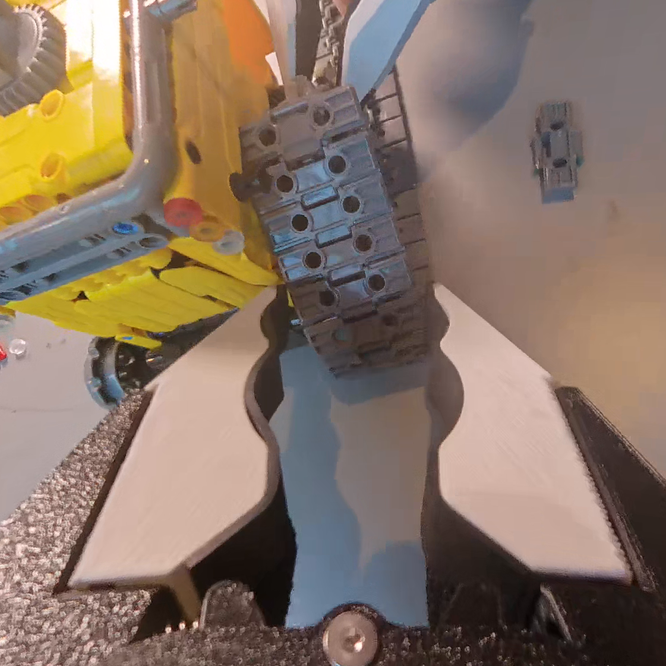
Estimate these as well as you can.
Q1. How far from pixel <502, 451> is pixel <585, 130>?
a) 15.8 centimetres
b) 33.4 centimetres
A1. a

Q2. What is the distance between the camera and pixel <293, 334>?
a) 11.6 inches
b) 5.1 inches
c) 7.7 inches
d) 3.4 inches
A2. c

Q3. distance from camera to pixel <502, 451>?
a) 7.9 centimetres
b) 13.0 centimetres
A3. a

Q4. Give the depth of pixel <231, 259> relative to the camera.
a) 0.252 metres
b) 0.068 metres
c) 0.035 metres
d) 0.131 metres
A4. d

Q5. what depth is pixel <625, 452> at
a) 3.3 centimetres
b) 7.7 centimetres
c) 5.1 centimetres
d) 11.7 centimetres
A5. b

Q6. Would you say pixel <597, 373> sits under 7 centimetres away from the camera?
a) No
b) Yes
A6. a

